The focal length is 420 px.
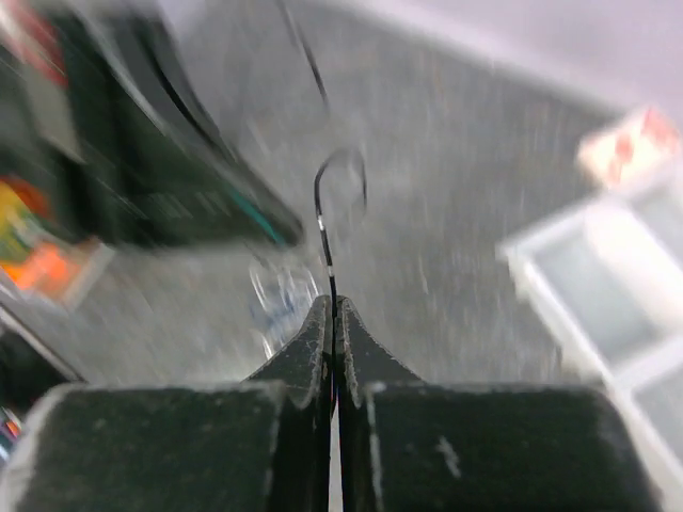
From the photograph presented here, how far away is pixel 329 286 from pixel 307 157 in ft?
0.660

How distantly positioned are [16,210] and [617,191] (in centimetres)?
74.9

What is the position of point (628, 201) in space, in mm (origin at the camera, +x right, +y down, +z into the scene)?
(347, -67, 496)

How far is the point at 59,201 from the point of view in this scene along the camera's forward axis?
0.166 meters

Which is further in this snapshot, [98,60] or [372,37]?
[372,37]

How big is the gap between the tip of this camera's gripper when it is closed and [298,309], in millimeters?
400

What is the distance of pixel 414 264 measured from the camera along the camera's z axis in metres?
0.541

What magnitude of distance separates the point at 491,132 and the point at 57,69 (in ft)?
1.819

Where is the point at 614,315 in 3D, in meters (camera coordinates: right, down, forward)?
(0.321, 0.068, 0.482)

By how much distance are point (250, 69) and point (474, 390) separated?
29.26 inches

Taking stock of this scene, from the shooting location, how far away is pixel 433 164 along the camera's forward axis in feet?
1.912

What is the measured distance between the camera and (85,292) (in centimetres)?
59.4

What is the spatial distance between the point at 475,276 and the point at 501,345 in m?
0.088

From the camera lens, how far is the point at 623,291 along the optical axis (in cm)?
48.7

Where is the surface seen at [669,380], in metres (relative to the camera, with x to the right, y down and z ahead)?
(0.362, 0.136, 0.452)

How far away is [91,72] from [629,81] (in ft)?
2.145

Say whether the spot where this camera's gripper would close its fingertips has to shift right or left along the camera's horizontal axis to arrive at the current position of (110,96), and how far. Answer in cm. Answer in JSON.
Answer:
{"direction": "left", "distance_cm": 8.6}

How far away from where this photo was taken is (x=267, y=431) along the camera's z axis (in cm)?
3.3

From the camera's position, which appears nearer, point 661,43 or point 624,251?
point 624,251

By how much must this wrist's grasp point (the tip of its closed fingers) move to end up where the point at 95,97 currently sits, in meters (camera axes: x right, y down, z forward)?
(-0.089, -0.077, 0.004)

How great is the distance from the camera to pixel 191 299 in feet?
1.864

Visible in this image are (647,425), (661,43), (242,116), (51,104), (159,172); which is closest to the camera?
(51,104)

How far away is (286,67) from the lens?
0.677m

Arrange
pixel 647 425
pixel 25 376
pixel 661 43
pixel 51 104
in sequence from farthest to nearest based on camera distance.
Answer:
pixel 25 376 → pixel 661 43 → pixel 647 425 → pixel 51 104

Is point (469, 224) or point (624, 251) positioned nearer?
point (624, 251)

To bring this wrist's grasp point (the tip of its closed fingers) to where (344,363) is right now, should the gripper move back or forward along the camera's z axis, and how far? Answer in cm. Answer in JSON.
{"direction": "back", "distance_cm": 5.9}

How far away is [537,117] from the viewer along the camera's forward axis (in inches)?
23.00
